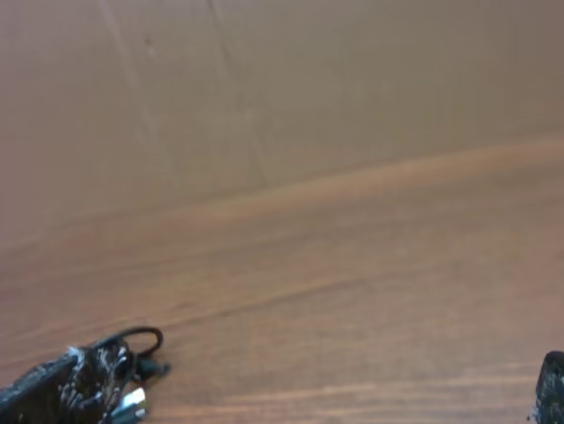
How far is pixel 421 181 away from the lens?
528 millimetres

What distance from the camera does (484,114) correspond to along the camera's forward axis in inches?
21.76

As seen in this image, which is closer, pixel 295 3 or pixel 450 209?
pixel 450 209

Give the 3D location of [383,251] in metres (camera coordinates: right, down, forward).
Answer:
(0.102, 0.039, 0.424)

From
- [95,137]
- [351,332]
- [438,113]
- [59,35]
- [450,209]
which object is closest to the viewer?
[351,332]

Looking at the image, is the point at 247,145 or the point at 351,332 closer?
the point at 351,332

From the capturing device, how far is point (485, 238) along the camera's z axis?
1.287 ft

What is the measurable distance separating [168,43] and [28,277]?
14.12 inches

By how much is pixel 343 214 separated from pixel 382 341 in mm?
215

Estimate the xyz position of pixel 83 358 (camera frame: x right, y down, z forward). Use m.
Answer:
(-0.040, 0.030, 0.092)

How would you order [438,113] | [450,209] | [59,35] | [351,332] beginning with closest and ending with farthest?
1. [351,332]
2. [450,209]
3. [438,113]
4. [59,35]

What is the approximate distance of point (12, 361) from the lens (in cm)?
44.5

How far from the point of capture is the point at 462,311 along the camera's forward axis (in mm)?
323

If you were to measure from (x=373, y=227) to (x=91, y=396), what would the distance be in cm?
40.2

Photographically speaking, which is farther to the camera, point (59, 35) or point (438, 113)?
point (59, 35)

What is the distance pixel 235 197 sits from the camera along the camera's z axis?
65.1cm

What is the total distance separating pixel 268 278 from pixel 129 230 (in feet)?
0.985

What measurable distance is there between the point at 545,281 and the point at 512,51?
12.85 inches

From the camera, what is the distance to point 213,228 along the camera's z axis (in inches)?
22.78

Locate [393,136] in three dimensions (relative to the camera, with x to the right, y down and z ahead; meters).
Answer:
(0.154, -0.104, 0.588)

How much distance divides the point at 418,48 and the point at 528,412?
0.435 metres

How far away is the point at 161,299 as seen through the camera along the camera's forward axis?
46.4 centimetres

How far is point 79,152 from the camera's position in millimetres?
681
